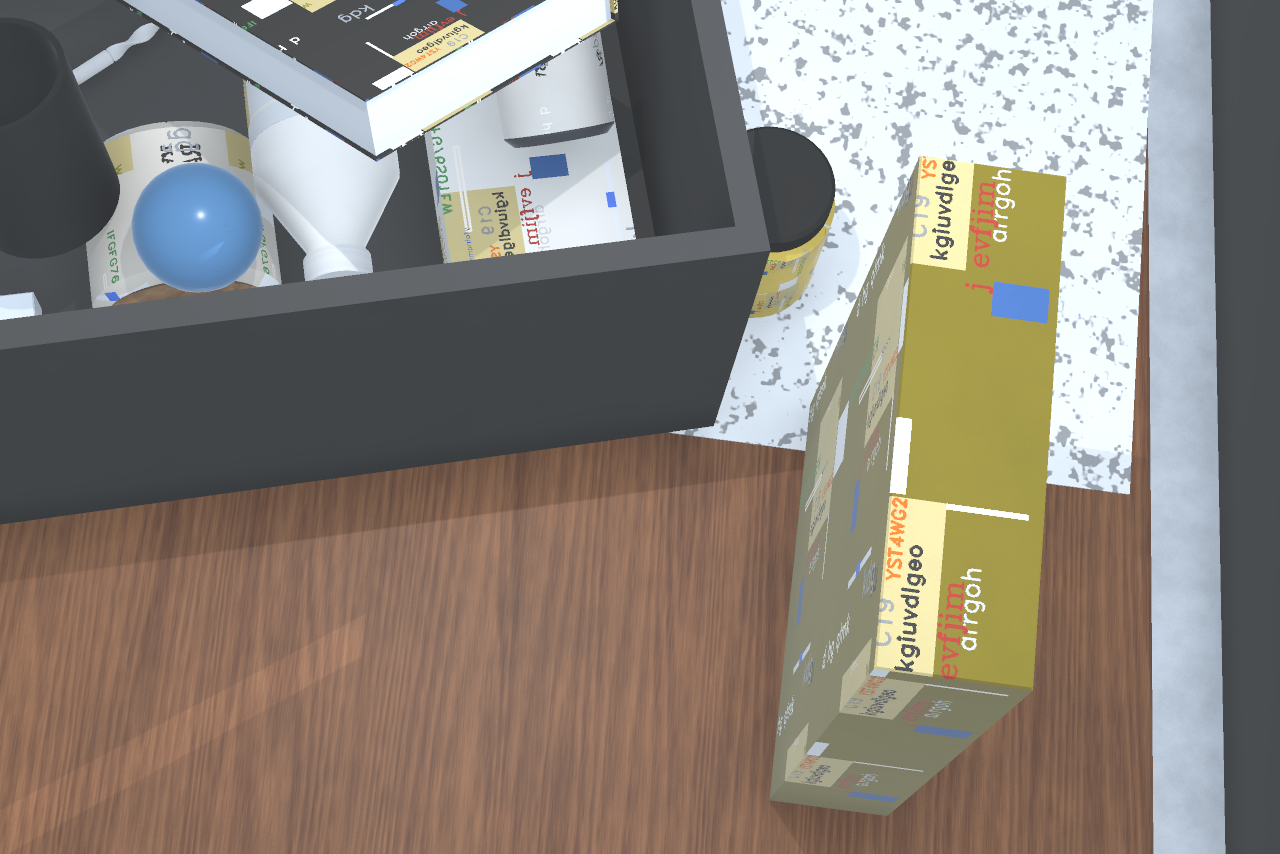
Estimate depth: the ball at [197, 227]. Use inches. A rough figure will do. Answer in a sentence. The z-distance from the camera to the ball at [197, 227] is 38 inches.
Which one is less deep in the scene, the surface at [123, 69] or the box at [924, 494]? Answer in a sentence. Comparing how far the surface at [123, 69] and the box at [924, 494] are from the camera, the nearer is the box at [924, 494].
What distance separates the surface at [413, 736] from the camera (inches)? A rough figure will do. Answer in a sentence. The surface at [413, 736] is at a depth of 41 inches.
